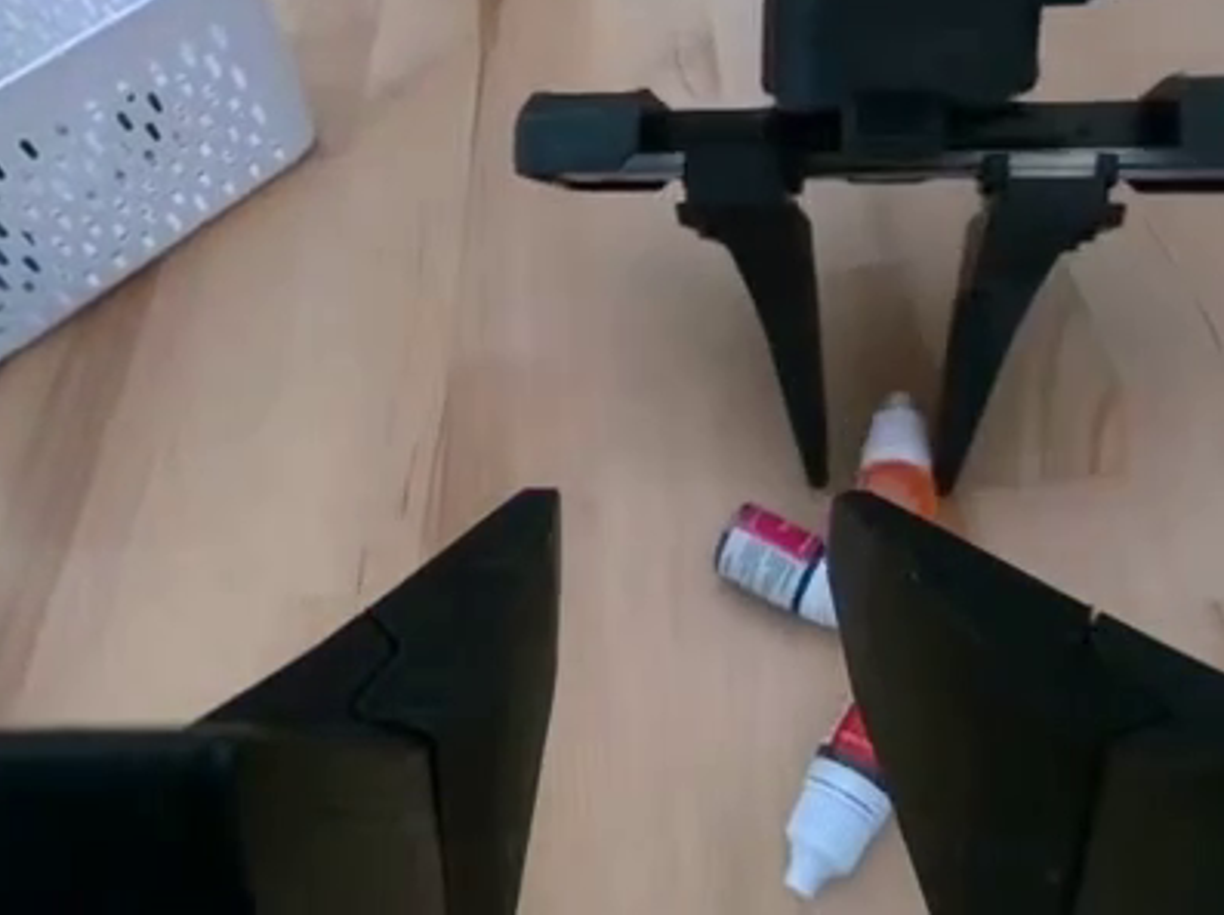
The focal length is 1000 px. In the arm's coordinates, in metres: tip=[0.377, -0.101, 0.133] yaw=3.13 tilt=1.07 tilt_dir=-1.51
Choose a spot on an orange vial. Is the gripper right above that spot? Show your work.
Orange vial: pixel (895, 448)
Where the gripper would land: (748, 873)
Gap right in the picture ≈ 0.045 m
Gap up in the picture ≈ 0.090 m
Picture right, in the arm's axes = (cos(yaw), sin(yaw)) = (cos(3.13), sin(3.13)) = (-1.000, 0.012)
Picture up, in the arm's axes = (-sin(yaw), cos(yaw)) = (-0.012, -1.000)
Move = gap right × picture right + gap up × picture up = 0.045 × (-1.000, 0.012) + 0.090 × (-0.012, -1.000) = (-0.046, -0.089) m
New position = tip + move = (0.377, -0.101) + (-0.046, -0.089) = (0.331, -0.190) m
Length of the move = √((-0.046)² + (-0.089)²) = 0.100 m
Lined up (within 0.02 m)? 0.100 ≥ 0.02, so no
